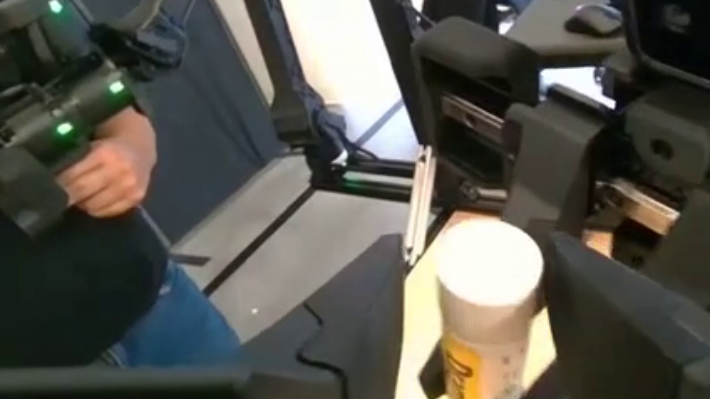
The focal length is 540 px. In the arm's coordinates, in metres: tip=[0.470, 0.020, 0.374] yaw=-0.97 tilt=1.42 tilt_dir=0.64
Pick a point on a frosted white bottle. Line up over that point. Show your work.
Frosted white bottle: pixel (489, 255)
Going straight down, the gripper lands at: (483, 254)
Gap right in the picture ≈ 0.001 m
Gap up in the picture ≈ -0.006 m
Picture right, in the arm's axes = (cos(yaw), sin(yaw)) = (cos(-0.97), sin(-0.97)) = (0.565, -0.825)
Picture up, in the arm's axes = (-sin(yaw), cos(yaw)) = (0.825, 0.565)
Move = gap right × picture right + gap up × picture up = 0.001 × (0.565, -0.825) + (-0.006) × (0.825, 0.565) = (-0.004, -0.004) m
Goal = tip + move = (0.470, 0.020) + (-0.004, -0.004) = (0.466, 0.016) m
Distance to move = √((-0.004)² + (-0.004)²) = 0.006 m
Already lined up (within 0.02 m)? 0.006 < 0.02, so yes
